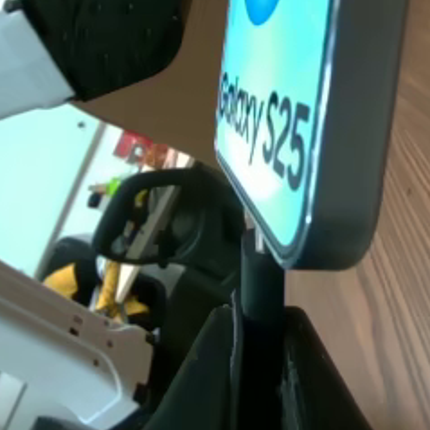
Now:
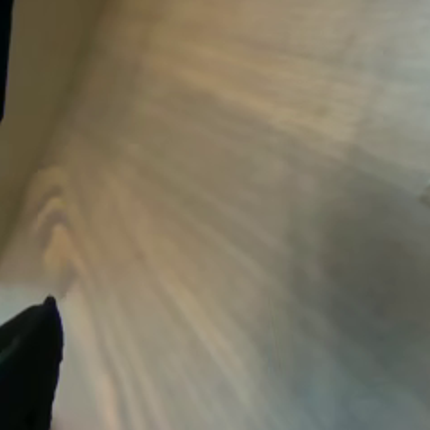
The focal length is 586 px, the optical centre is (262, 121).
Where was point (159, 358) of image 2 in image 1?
[423, 292]
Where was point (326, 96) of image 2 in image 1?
out of view
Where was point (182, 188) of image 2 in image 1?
out of view
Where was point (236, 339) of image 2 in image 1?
out of view
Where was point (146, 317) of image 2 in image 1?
[412, 249]
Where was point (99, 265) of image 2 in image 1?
hidden
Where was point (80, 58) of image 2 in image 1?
out of view
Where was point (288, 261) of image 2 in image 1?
out of view
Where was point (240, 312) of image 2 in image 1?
out of view
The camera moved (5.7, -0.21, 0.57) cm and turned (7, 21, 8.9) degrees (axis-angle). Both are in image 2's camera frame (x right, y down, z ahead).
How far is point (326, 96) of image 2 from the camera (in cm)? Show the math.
In image 1: out of view, so can't triangulate
Estimated depth: about 35.7 cm
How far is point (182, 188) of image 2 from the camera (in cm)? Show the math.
In image 1: out of view, so can't triangulate
Estimated depth: about 47.3 cm
